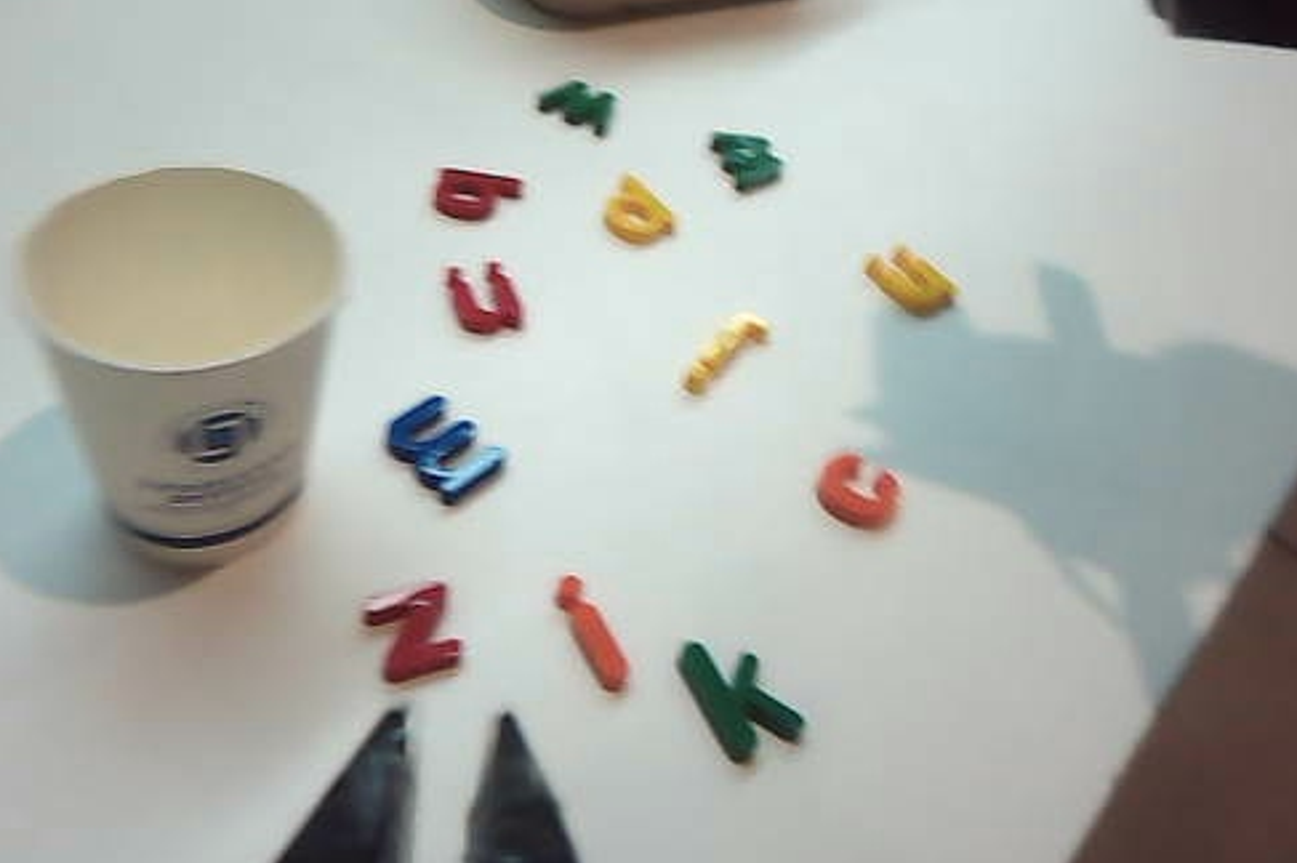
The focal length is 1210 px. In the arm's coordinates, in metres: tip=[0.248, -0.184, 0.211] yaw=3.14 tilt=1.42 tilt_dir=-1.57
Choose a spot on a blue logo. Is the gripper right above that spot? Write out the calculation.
Blue logo: at (219, 432)
Where the gripper would land: below the picture
Error right in the picture: about -0.066 m
Error up in the picture: about 0.143 m
Picture right, in the arm's axes = (cos(yaw), sin(yaw)) = (cos(3.14), sin(3.14)) = (-1.000, 0.002)
Picture up, in the arm's axes = (-sin(yaw), cos(yaw)) = (-0.002, -1.000)
Move = error right * picture right + error up * picture up = -0.066 * (-1.000, 0.002) + 0.143 * (-0.002, -1.000) = (0.066, -0.143) m
Goal = tip + move = (0.248, -0.184) + (0.066, -0.143) = (0.314, -0.327) m
Distance to move = sqrt(0.066^2 + (-0.143)^2) = 0.157 m
Lined up (within 0.02 m)? 0.157 >= 0.02, so no
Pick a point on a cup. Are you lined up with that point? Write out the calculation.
Cup: at (179, 286)
Where the gripper would land: below the picture
Error right in the picture: about -0.091 m
Error up in the picture: about 0.199 m
Picture right, in the arm's axes = (cos(yaw), sin(yaw)) = (cos(3.14), sin(3.14)) = (-1.000, 0.002)
Picture up, in the arm's axes = (-sin(yaw), cos(yaw)) = (-0.002, -1.000)
Move = error right * picture right + error up * picture up = -0.091 * (-1.000, 0.002) + 0.199 * (-0.002, -1.000) = (0.091, -0.199) m
Goal = tip + move = (0.248, -0.184) + (0.091, -0.199) = (0.339, -0.383) m
Distance to move = sqrt(0.091^2 + (-0.199)^2) = 0.219 m
Lined up (within 0.02 m)? 0.219 >= 0.02, so no
